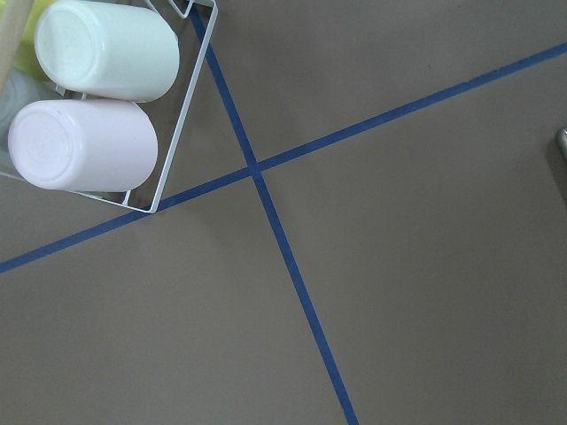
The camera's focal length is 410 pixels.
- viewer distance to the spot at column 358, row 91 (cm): 42.1
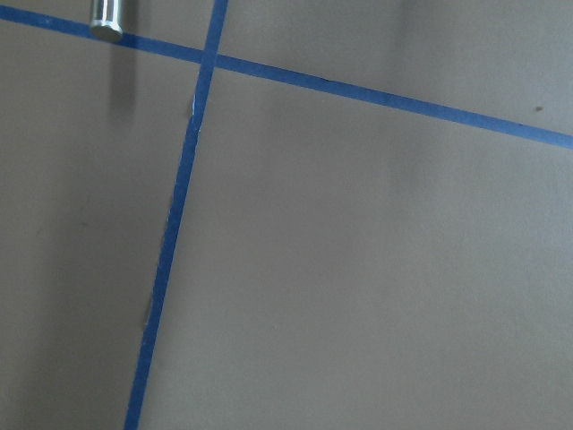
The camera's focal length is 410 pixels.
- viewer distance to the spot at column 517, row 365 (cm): 32.5
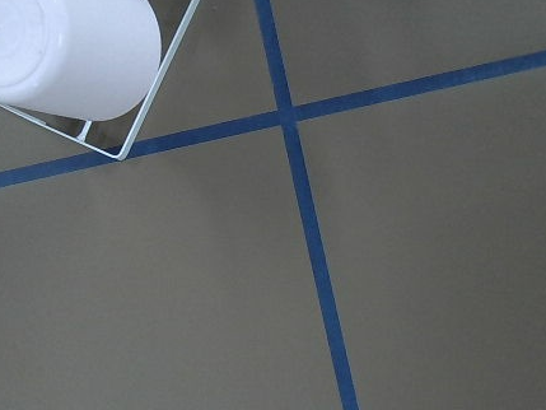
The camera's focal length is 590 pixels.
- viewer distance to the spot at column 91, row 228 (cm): 38.0
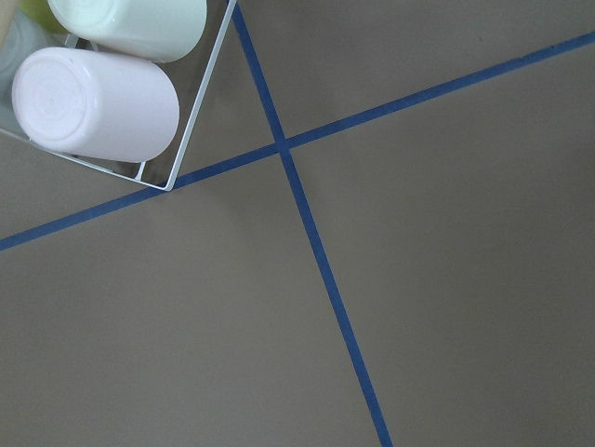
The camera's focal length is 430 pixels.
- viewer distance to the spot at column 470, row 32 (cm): 39.7
